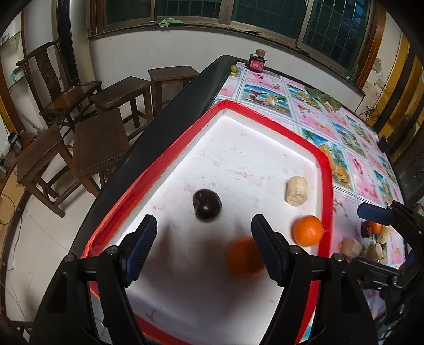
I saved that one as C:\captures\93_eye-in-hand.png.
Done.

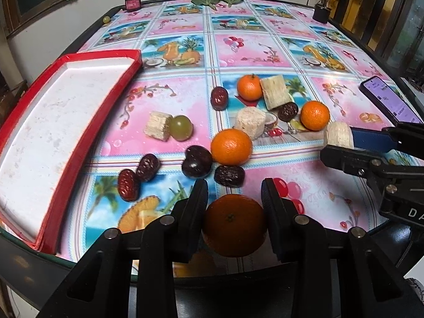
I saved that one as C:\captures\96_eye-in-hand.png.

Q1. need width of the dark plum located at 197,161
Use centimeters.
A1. 2.4 cm

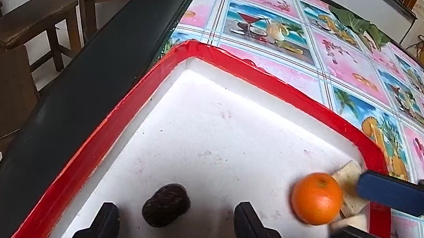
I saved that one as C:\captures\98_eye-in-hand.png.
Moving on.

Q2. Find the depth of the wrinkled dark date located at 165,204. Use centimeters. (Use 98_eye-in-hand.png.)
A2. 12.2 cm

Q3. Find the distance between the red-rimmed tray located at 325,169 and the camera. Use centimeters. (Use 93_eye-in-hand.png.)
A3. 21.2 cm

